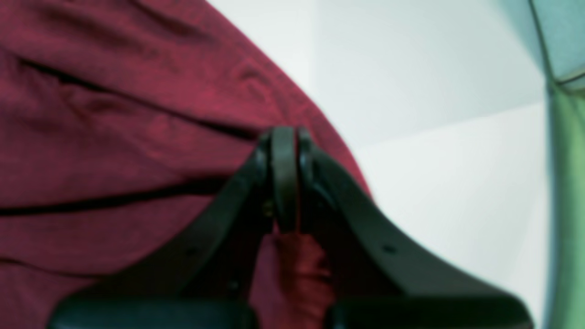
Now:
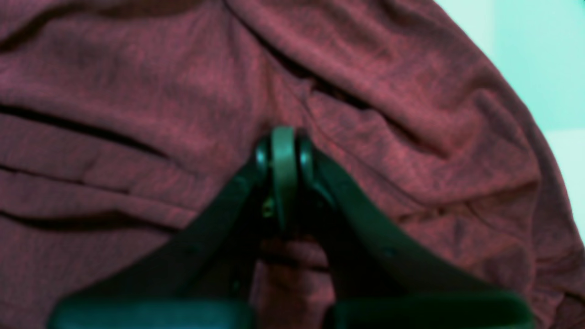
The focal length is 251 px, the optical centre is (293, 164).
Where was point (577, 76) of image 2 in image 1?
[413, 94]
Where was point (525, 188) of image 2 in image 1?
hidden
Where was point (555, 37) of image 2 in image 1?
[388, 59]
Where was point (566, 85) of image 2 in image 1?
[400, 105]
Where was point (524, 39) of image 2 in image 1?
[354, 67]
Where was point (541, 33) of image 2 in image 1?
[372, 58]
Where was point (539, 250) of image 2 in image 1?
hidden
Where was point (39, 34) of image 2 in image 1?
out of view
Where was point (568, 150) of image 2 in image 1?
[403, 171]
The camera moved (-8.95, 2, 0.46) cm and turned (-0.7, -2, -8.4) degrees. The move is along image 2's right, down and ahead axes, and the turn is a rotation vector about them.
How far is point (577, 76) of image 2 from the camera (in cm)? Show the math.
Same point in image 1: (413, 94)
Lens distortion: too large to triangulate
Depth by eye ≈ 15.4 cm
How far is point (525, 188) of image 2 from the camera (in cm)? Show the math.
Same point in image 1: hidden, so can't triangulate
Depth by eye ≈ 12.5 cm
